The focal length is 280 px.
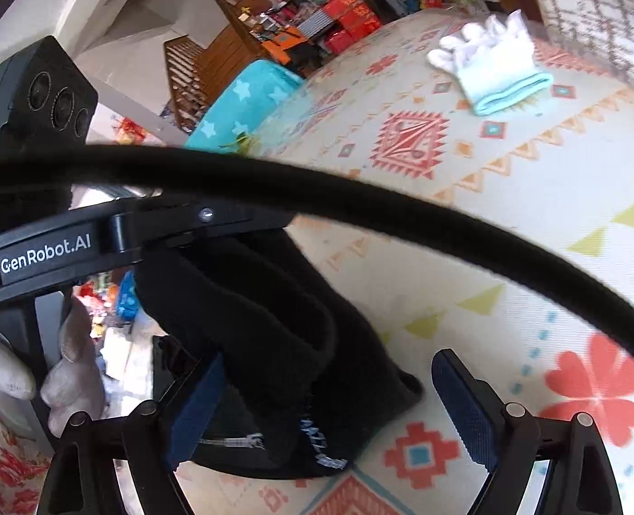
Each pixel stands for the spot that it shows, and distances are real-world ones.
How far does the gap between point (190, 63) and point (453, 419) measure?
4.671m

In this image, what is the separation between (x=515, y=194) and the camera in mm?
127

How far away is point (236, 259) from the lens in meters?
0.110

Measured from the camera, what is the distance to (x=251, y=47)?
6.702 feet

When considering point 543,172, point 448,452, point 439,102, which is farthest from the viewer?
point 439,102

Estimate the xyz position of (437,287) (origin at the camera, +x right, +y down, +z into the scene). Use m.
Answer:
(0.066, 0.016, 0.142)

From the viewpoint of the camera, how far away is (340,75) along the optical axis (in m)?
0.427

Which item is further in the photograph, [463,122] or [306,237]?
[306,237]

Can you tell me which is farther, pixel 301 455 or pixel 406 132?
pixel 406 132

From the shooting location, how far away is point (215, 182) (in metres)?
0.048

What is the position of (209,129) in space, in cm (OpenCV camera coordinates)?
(-33.1, -39.5, 74.6)

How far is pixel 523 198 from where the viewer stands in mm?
122

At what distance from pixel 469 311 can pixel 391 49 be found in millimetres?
426

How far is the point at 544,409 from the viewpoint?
0.074m

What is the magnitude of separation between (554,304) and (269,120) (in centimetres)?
64.8

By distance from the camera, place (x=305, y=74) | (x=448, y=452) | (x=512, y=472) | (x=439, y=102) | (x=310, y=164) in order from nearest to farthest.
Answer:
(x=512, y=472)
(x=448, y=452)
(x=439, y=102)
(x=310, y=164)
(x=305, y=74)

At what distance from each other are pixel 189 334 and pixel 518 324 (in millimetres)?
142

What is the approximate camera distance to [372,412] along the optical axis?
0.111 metres

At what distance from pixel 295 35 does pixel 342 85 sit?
236.6 centimetres

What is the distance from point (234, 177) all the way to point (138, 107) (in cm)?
309.5

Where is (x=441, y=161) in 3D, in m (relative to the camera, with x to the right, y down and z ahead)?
(0.089, -0.070, 0.178)

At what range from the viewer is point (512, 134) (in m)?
0.142

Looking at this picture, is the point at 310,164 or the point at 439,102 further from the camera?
the point at 310,164
